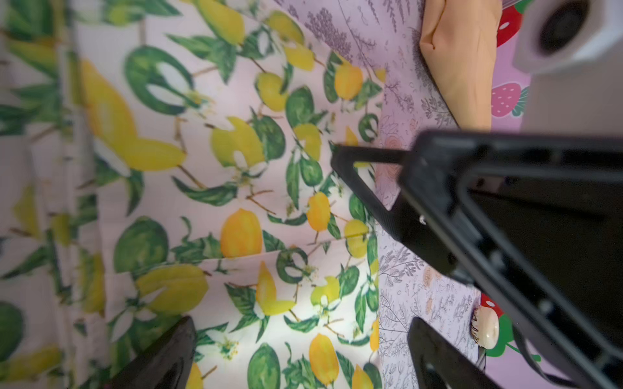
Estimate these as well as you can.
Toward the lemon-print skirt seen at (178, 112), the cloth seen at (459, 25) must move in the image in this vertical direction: down.
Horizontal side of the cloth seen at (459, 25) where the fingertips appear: left
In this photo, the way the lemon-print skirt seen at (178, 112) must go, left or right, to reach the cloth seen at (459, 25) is right.
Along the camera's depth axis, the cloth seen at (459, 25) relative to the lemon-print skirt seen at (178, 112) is farther.
